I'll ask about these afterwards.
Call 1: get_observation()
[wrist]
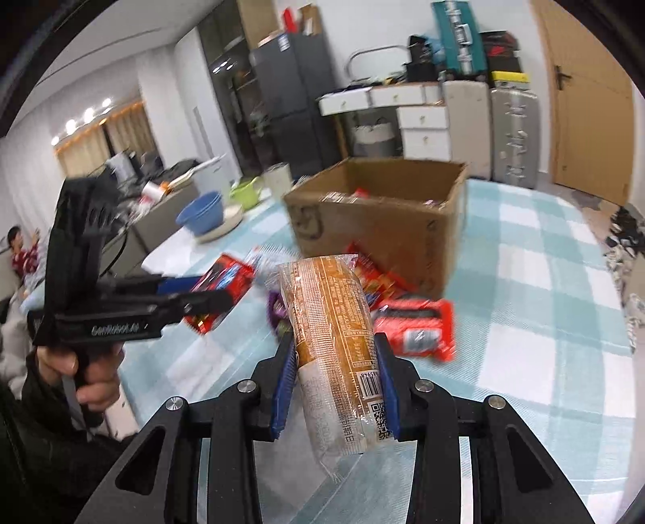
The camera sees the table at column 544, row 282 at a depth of twenty-four centimetres.
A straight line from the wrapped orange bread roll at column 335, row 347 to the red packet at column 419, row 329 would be thirteen centimetres long.
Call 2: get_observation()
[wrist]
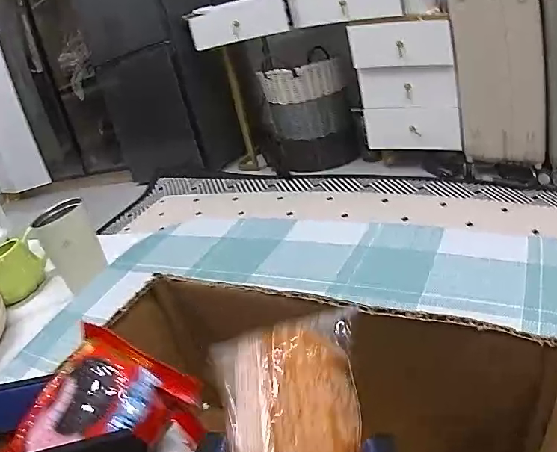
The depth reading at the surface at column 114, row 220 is two hundred thirty-two centimetres.
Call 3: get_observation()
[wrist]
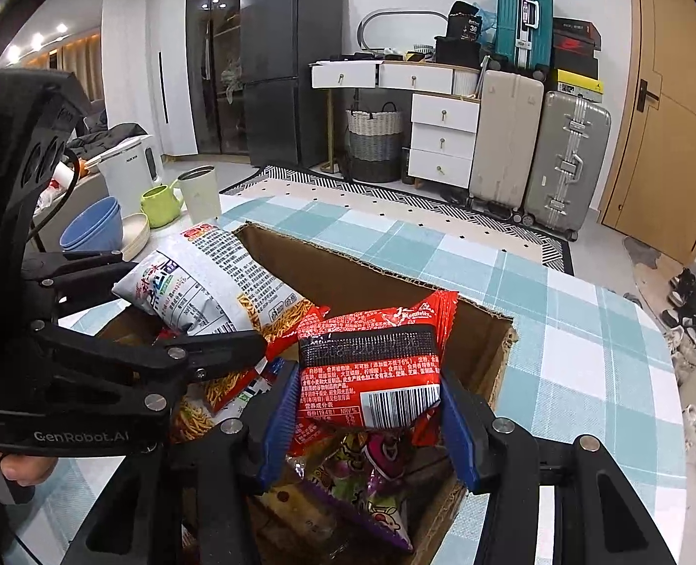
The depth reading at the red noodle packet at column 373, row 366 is eleven centimetres.
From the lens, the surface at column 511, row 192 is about one hundred fifty-one centimetres away.
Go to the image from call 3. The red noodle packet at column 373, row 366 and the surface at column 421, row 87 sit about one hundred eighty-five centimetres from each other.
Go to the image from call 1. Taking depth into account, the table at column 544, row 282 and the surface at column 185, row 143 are four hundred forty-nine centimetres apart.
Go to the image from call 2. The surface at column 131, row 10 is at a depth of two hundred eighteen centimetres.
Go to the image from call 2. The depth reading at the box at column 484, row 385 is sixteen centimetres.
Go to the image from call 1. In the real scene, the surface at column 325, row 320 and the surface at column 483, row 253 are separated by thirty-one centimetres, point to point.
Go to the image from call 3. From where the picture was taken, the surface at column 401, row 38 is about one hundred seventy-one centimetres away.
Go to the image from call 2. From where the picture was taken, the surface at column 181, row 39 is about two hundred twenty-one centimetres away.
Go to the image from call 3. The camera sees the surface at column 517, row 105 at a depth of one hundred twenty centimetres.
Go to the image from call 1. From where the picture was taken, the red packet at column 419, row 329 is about twenty-two centimetres away.
